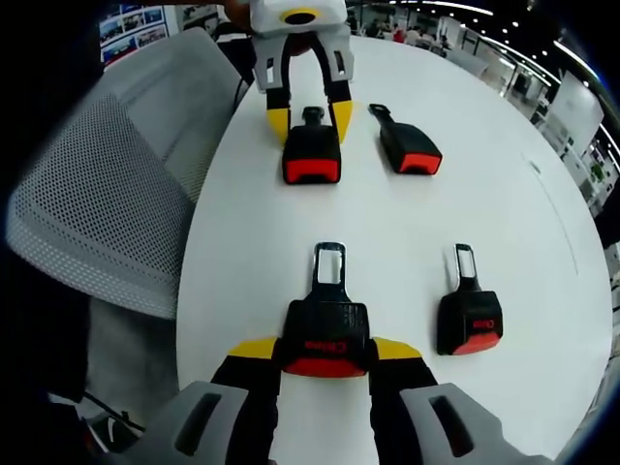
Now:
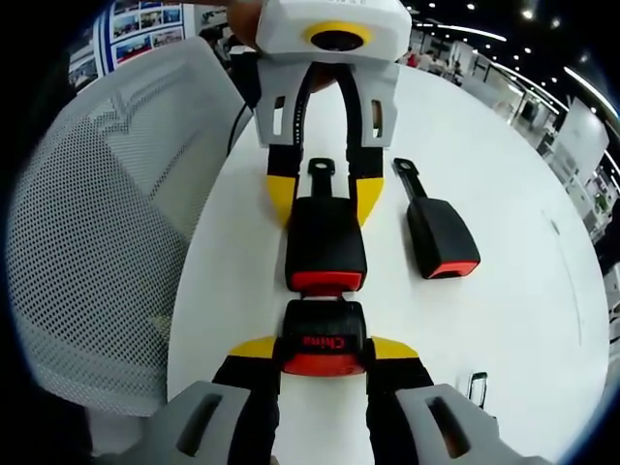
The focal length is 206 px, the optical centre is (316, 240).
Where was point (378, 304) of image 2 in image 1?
[360, 190]
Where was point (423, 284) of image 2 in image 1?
[396, 178]
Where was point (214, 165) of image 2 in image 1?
[221, 123]
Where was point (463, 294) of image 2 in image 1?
[433, 188]
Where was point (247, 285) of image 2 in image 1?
[255, 185]
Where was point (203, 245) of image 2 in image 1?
[218, 169]
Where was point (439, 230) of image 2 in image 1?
[403, 137]
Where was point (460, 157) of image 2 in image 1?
[433, 105]
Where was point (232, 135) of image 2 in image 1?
[234, 103]
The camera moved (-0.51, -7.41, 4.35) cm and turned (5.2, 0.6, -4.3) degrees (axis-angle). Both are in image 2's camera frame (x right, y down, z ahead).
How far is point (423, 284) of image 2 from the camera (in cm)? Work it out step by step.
In image 1: (396, 178)
Lens distortion: too large to triangulate
Depth by eye ~ 15.2 cm
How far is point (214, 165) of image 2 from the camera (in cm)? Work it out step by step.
In image 1: (221, 123)
Lens distortion: too large to triangulate
Depth by eye ~ 24.4 cm
